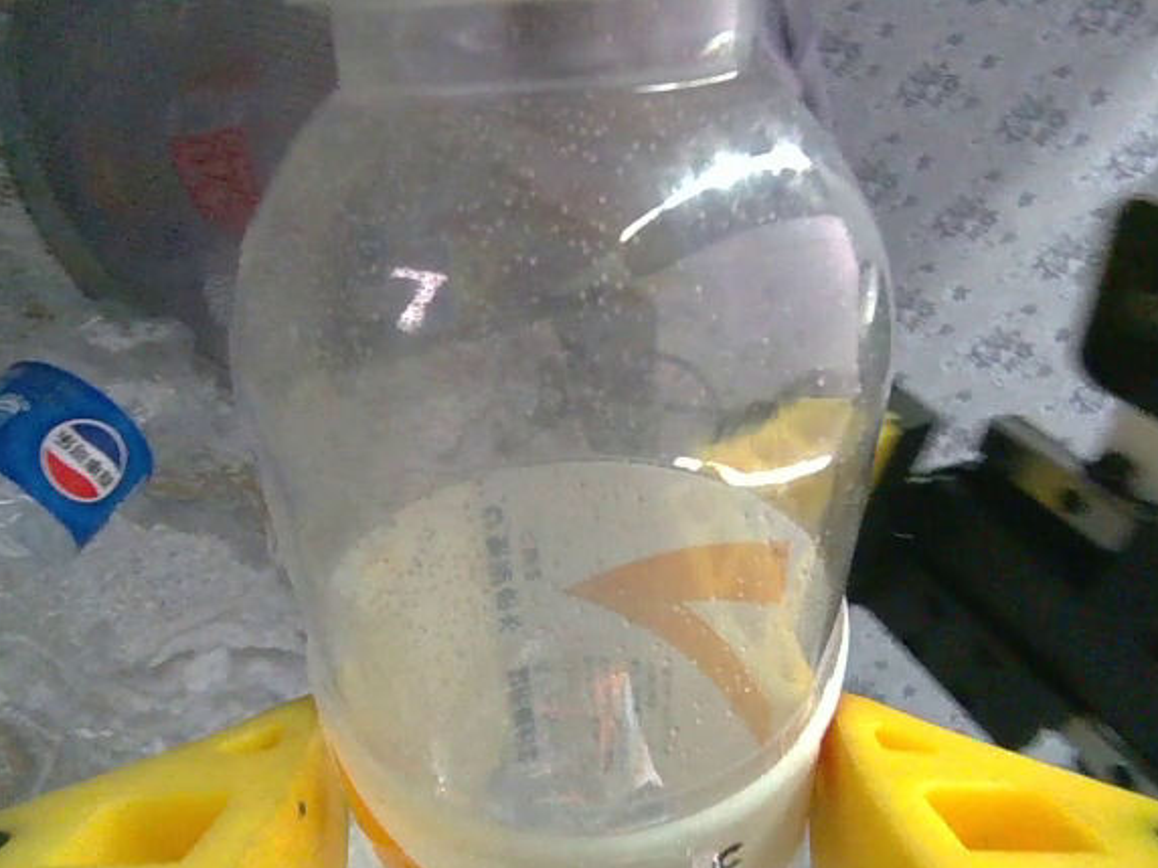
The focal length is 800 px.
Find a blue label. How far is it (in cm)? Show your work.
Location: (45, 429)
Opposite edges: (20, 486), (90, 384)
Apparent size = sqrt((90 - 20)^2 + (486 - 384)^2) = 124 px
Physical size ≈ 4.0 cm
Depth = focal length * physical size / apparent size = 800 * 4.0 / 124 = 25.8 cm
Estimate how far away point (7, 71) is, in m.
0.316
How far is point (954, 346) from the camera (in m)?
0.680
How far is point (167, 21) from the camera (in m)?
0.266
